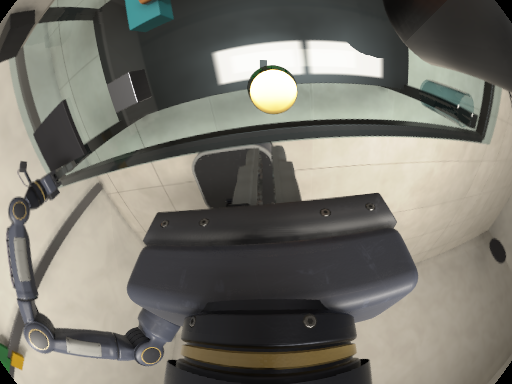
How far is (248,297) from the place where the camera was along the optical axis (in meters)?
0.048

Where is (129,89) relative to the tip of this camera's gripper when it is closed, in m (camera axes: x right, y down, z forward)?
(-0.221, -0.141, 0.065)

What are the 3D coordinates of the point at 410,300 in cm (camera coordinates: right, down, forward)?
(252.9, 177.6, 189.1)

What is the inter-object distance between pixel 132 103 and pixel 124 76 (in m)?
0.052

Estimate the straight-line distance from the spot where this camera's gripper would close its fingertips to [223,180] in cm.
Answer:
91.5

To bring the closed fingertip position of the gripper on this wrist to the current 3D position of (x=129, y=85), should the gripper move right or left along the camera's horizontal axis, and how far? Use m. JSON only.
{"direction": "left", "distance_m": 0.220}

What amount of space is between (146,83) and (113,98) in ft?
0.222

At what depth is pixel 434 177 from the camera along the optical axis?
1.221 metres

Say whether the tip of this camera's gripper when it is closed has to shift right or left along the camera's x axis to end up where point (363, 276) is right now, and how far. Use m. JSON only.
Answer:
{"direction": "right", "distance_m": 0.023}

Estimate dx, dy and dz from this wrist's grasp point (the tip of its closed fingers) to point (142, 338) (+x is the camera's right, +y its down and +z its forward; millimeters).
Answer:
(-345, 465, 189)

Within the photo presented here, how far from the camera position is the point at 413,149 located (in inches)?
42.67

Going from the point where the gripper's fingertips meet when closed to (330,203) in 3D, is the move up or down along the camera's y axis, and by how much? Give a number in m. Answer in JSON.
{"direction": "down", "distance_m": 0.036}

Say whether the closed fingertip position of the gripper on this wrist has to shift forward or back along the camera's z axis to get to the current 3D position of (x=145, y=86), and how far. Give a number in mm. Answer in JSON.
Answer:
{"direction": "forward", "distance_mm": 95}

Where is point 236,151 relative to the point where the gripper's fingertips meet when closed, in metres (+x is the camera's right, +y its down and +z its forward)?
(-0.110, -0.178, 0.774)

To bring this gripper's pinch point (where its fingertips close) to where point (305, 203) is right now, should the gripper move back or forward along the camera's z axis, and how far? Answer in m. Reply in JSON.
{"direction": "back", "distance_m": 0.085}

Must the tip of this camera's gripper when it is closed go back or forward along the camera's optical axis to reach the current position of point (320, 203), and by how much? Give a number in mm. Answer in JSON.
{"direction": "back", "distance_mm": 86}

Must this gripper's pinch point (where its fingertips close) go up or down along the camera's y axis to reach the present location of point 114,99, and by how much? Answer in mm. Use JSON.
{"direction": "up", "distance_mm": 134}

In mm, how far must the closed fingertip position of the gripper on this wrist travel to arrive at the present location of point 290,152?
1086

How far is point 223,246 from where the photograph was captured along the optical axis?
6.5cm

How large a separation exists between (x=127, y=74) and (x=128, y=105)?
0.056 m
